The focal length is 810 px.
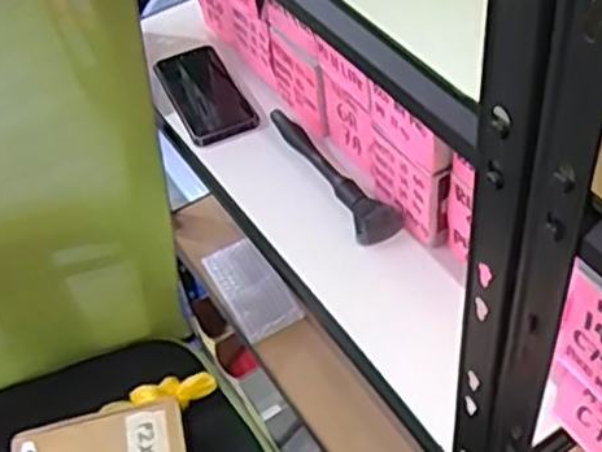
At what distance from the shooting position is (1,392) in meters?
1.13

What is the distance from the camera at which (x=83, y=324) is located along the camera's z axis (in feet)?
3.65

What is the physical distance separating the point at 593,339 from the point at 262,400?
3.125ft

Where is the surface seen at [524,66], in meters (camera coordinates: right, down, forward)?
(0.089, -0.063, 0.316)

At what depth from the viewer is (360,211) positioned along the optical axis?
2.504 feet

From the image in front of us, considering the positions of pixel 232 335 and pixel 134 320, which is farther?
pixel 232 335

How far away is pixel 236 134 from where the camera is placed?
2.939 feet

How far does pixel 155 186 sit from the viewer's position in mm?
954

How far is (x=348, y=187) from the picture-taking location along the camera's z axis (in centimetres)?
80.3

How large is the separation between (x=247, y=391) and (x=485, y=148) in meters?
1.09

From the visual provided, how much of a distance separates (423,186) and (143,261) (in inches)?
18.71

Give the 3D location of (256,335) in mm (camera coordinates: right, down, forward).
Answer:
(-63, 155, 1141)

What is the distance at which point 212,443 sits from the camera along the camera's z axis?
3.473 feet

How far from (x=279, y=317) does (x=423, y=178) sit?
1.620 ft

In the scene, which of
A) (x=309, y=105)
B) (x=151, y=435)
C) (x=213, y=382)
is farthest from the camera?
(x=213, y=382)

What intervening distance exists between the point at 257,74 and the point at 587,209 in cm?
69.5

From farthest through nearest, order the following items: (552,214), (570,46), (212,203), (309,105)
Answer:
(212,203) > (309,105) > (552,214) > (570,46)

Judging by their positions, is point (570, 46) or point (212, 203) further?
point (212, 203)

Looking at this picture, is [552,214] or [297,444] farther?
[297,444]

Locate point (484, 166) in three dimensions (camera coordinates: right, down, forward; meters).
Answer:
(0.086, -0.028, 0.373)

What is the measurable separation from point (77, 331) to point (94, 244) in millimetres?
174

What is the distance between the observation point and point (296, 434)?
1354 mm

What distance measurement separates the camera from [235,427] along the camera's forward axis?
1061 millimetres
